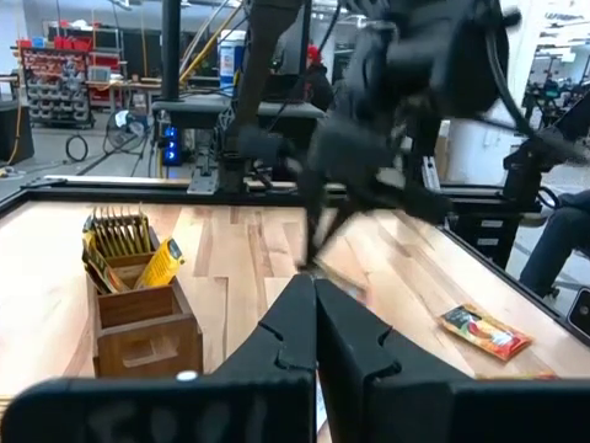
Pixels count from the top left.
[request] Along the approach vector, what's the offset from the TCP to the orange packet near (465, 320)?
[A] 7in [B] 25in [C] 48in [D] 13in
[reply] [D]
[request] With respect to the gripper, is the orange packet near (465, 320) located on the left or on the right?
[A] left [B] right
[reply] [B]
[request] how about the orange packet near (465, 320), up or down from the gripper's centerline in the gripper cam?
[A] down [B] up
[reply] [A]
